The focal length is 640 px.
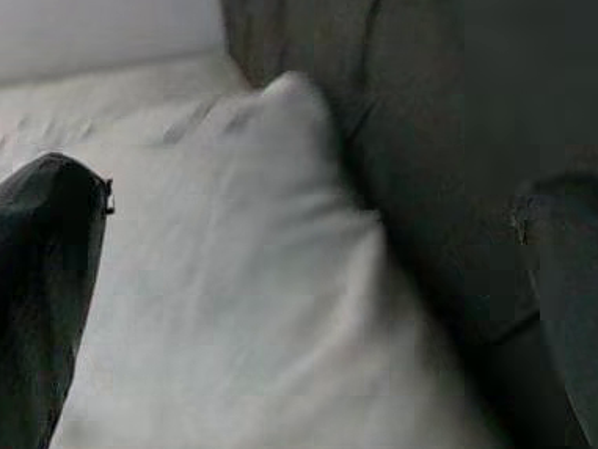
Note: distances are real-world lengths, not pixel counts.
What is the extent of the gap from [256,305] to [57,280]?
204 millimetres

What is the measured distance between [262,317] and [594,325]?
0.642 ft

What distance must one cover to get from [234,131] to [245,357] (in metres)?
0.26

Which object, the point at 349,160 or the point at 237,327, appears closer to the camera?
the point at 237,327

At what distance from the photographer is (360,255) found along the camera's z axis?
12.79 inches

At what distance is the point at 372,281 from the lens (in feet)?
0.98

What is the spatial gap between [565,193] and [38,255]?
71 mm

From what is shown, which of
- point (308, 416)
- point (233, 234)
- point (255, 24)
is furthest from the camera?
point (255, 24)

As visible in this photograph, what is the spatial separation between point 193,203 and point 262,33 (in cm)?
56.0

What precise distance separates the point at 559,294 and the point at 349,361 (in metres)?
0.16

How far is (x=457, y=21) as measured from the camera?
0.31 meters

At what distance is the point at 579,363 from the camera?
0.297 ft

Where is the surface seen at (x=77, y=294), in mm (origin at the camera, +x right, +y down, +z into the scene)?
(-30, 9, 87)

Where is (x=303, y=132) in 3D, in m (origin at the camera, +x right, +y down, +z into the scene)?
(0.003, -0.073, 0.507)

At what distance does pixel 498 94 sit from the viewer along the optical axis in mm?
287

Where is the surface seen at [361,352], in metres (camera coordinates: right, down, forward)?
(0.023, 0.048, 0.251)

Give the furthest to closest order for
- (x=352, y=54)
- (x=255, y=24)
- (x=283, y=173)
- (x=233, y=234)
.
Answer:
(x=255, y=24)
(x=352, y=54)
(x=283, y=173)
(x=233, y=234)

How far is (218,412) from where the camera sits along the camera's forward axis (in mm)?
225

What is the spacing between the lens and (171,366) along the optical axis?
0.25m

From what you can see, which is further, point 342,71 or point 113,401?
point 342,71

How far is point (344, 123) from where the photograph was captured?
54.1 cm

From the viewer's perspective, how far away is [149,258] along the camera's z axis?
31.2 centimetres

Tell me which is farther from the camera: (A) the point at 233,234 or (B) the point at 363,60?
(B) the point at 363,60
